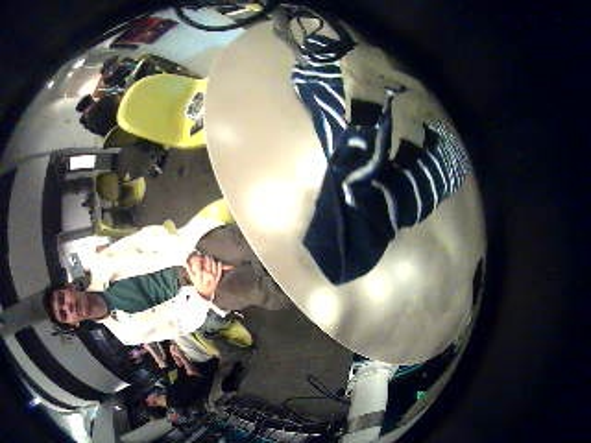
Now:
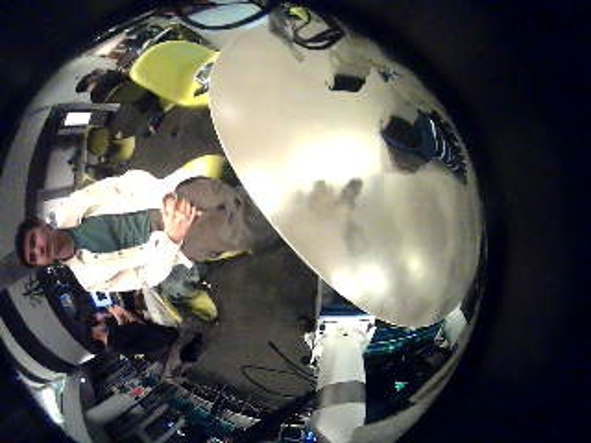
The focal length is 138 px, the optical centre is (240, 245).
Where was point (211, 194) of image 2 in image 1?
[235, 248]
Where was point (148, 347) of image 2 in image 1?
[189, 380]
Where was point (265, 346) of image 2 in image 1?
[301, 371]
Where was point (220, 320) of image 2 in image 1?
[256, 347]
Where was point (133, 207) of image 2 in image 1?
[158, 265]
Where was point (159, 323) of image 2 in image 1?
[199, 361]
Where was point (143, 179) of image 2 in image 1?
[162, 237]
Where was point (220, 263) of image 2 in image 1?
hidden
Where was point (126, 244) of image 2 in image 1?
[157, 299]
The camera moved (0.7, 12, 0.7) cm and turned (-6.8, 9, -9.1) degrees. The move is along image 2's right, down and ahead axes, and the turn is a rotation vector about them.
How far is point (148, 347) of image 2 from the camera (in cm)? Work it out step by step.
Match in image 1: (189, 380)
Lens distortion: too large to triangulate
Estimated depth: about 73.5 cm
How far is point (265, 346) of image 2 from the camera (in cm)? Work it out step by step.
Match in image 1: (301, 371)
Lens distortion: too large to triangulate
Estimated depth: about 122.2 cm
